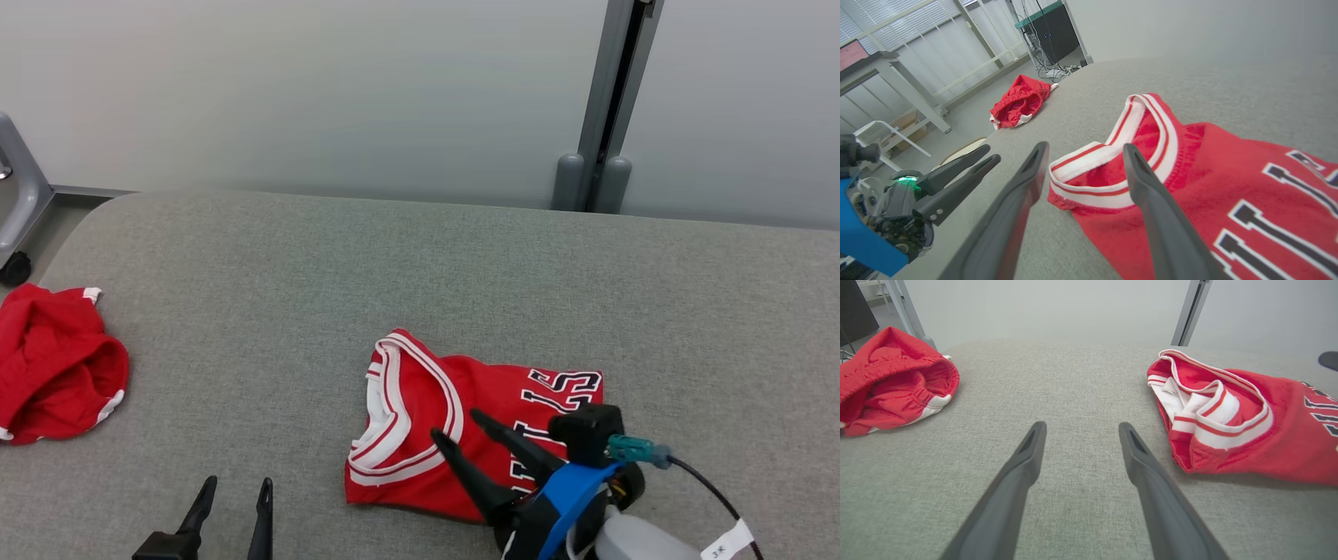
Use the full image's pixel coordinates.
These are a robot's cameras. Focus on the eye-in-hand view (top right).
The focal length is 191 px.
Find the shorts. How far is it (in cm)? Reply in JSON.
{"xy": [1019, 101], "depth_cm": 42.4}
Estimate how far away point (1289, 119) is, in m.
0.187
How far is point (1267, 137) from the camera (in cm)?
18.0
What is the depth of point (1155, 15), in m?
0.633
